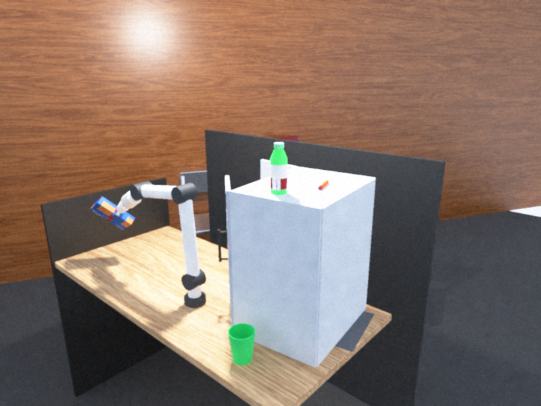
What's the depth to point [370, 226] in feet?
4.9
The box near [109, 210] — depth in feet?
6.1
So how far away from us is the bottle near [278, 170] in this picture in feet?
4.1
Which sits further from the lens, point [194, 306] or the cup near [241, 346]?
point [194, 306]
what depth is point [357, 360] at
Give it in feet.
7.1
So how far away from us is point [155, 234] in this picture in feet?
7.7
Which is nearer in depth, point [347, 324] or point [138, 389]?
point [347, 324]
